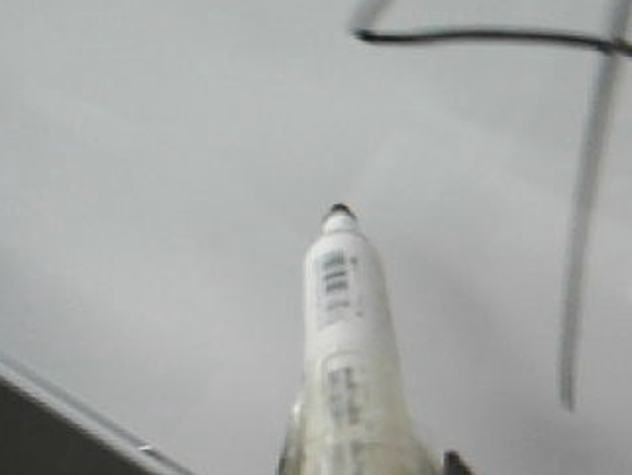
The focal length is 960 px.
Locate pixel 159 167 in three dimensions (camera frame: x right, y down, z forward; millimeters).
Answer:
(-52, -23, 326)

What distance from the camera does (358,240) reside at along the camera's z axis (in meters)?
0.16

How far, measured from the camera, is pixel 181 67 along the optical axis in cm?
29.6

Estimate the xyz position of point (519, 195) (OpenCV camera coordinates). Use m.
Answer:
(0.053, -0.011, 0.250)

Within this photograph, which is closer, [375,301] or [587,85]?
[375,301]

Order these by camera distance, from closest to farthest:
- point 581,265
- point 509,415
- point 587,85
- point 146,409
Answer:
point 587,85 < point 581,265 < point 509,415 < point 146,409

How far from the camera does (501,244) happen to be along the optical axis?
0.26 m

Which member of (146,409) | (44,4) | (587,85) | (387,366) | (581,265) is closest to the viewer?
(387,366)

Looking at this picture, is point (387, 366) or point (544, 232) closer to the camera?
point (387, 366)

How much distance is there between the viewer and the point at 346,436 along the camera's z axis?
0.11 m

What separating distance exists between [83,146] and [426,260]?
0.14 m

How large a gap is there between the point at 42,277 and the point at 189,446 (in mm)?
94

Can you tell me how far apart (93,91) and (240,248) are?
7.0cm

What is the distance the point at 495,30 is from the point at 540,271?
0.07 metres

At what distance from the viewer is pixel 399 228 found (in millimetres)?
279

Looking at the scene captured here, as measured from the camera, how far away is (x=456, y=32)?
237 mm

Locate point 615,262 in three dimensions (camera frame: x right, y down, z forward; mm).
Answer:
(76, 6, 242)

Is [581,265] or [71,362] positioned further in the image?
[71,362]

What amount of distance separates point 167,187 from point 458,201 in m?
0.11

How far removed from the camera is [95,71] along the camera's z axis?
1.051ft

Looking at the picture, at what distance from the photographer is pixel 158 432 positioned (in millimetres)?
423

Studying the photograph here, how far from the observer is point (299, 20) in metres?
0.26
